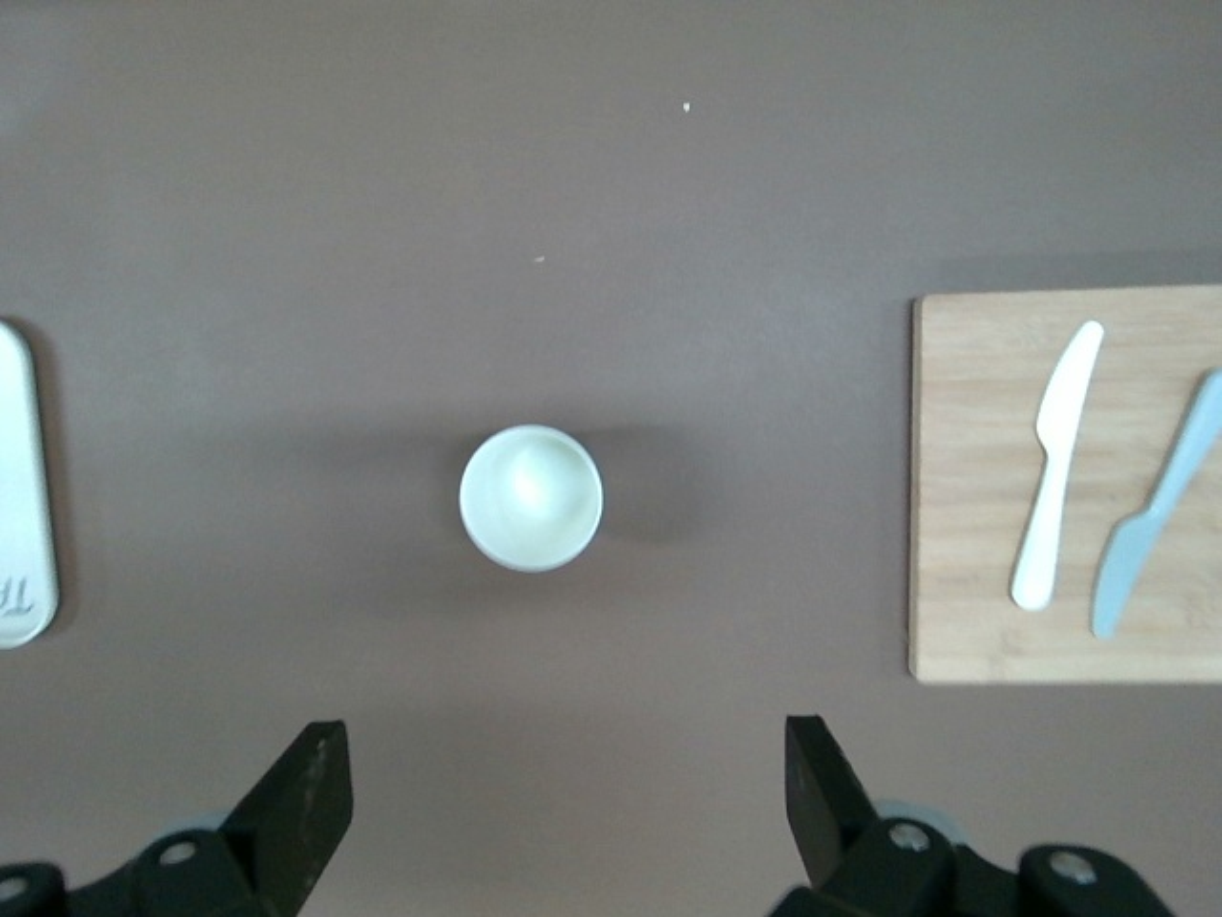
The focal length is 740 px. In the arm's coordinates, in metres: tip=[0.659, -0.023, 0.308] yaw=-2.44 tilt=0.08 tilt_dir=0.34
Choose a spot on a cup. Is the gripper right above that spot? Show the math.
Cup: pixel (531, 486)
Spot straight below the gripper: (630, 513)
Error right in the image ≈ -0.052 m
Error up in the image ≈ 0.024 m
Image right, in the arm's axes = (cos(yaw), sin(yaw)) = (cos(-2.44), sin(-2.44)) = (-0.764, -0.645)
Image up, in the arm's axes = (-sin(yaw), cos(yaw)) = (0.645, -0.764)
Move = error right × image right + error up × image up = -0.052 × (-0.764, -0.645) + 0.024 × (0.645, -0.764) = (0.055, 0.015) m
Goal = tip + move = (0.659, -0.023) + (0.055, 0.015) = (0.714, -0.008) m
Length of the move = √(0.055² + 0.015²) = 0.057 m
Lined up (within 0.02 m)? 0.057 ≥ 0.02, so no
